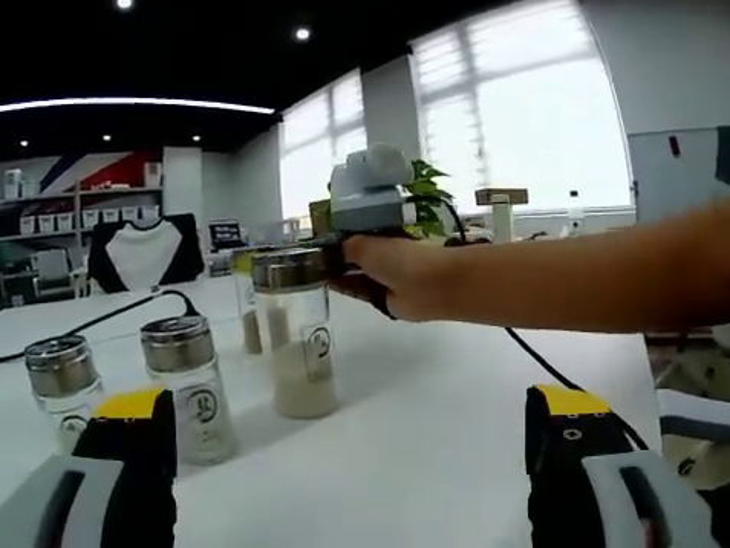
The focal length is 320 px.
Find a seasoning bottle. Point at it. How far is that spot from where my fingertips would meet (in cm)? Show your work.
Where the fingertips would meet: at (346, 375), depth ~ 12.4 cm
Seasoning bottle: at (290, 276), depth ~ 20.8 cm
Forward = object depth - fingertip depth = 20.8 - 12.4 = 8.4 cm
Right of the fingertips ~ -3.9 cm
Down from the fingertips ~ -3.4 cm
Total distance = sqrt(forward**2 + right**2 + down**2) = sqrt(8.4**2 + (-3.9)**2 + (-3.4)**2) = 9.9 cm
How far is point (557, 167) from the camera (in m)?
1.921
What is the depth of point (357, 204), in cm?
26.7
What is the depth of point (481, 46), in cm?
216.3
